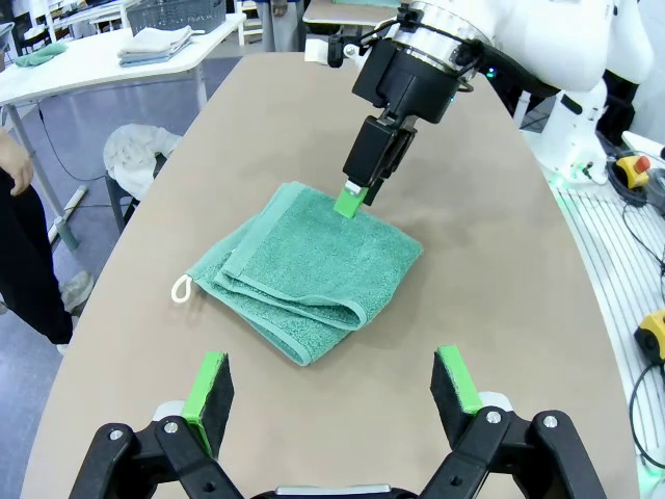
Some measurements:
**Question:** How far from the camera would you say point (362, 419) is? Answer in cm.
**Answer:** 30.0 cm

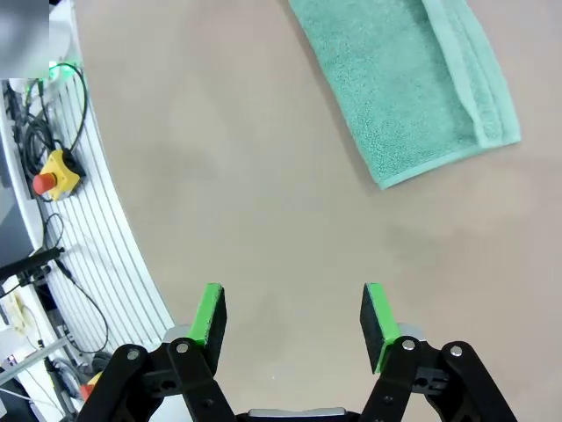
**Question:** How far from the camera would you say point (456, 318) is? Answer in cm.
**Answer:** 29.2 cm

